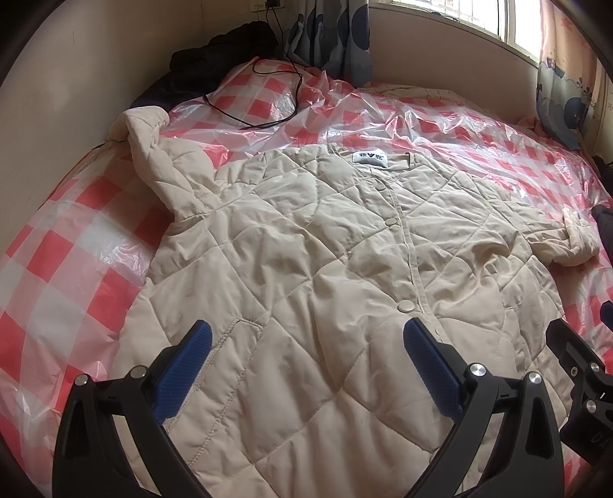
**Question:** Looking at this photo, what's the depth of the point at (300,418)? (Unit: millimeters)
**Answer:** The depth is 146 mm.

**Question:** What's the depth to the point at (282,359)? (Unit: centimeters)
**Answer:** Maybe 18.0 cm.

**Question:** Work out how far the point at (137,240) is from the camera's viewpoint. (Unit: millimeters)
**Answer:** 237 mm from the camera.

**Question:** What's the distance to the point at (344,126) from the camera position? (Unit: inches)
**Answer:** It's roughly 20.4 in from the lens.

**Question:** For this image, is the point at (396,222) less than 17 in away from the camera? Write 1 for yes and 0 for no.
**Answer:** 1

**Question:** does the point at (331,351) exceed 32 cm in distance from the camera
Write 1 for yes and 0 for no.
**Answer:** 0

